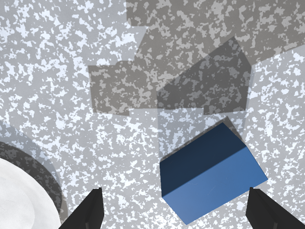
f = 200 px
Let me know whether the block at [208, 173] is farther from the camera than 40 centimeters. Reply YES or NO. NO
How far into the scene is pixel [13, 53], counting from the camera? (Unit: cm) The camera is 19.3 centimeters from pixel [13, 53].
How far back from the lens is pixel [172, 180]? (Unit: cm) It's about 18.6 centimeters away.
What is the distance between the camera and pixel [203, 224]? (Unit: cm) 25.9 centimeters from the camera.
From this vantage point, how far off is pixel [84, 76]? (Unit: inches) Depth: 7.9 inches.
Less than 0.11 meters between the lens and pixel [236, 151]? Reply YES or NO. NO
